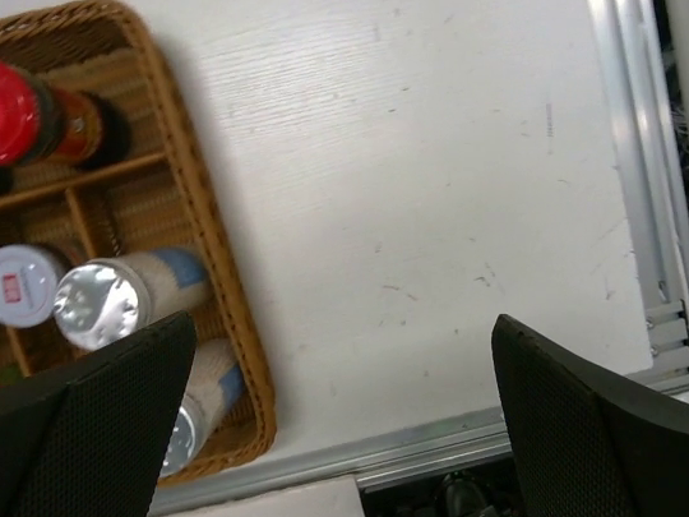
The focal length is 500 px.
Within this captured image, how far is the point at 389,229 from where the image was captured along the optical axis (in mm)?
464

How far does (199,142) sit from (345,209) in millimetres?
145

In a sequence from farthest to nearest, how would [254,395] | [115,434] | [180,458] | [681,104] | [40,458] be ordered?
[681,104]
[254,395]
[180,458]
[115,434]
[40,458]

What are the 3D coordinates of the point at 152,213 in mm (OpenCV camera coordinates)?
(-176, -41, 466)

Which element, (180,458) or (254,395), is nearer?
(180,458)

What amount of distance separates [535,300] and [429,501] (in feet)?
0.743

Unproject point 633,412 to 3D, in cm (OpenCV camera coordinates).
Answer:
(4.5, 2.4, 7.6)

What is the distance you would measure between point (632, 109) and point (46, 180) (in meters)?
0.542

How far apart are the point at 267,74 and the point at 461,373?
331 mm

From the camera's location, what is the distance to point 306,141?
45.6 cm

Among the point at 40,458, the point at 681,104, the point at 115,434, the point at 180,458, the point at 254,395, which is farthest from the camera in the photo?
the point at 681,104

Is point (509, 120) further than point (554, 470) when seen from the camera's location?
Yes

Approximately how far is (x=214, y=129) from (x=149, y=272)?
16.8 centimetres

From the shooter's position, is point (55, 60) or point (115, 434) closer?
point (115, 434)

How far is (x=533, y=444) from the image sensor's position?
4.38 inches

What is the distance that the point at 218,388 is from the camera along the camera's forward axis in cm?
38.0

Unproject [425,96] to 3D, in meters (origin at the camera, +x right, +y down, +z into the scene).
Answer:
(0.073, -0.145, 0.448)

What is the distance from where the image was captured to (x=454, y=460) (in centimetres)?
49.0

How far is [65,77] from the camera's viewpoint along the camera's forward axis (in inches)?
17.68

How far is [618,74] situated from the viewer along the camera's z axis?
448 mm

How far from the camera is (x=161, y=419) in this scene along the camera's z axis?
12.8cm

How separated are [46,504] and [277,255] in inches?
15.33

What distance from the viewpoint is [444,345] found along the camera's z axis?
0.476m
